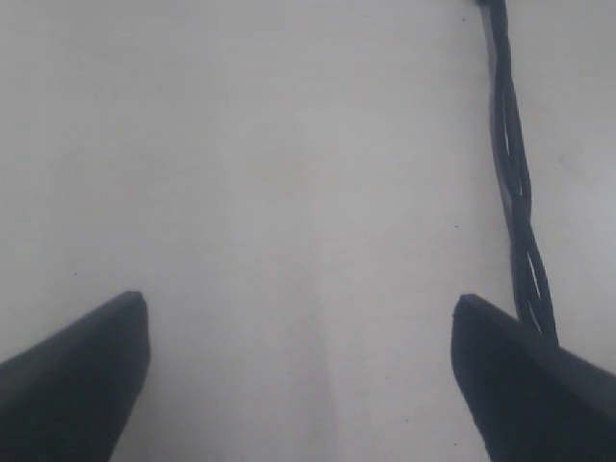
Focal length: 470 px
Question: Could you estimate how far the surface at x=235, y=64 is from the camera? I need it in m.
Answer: 0.320 meters.

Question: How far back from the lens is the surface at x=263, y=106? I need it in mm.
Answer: 315 millimeters.

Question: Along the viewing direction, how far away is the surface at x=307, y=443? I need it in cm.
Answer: 24.9 centimeters.

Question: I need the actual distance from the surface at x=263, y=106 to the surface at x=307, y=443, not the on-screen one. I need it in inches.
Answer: 8.0 inches.

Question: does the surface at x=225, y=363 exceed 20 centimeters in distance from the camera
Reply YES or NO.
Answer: YES.

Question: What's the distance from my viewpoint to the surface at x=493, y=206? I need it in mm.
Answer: 340 millimeters.

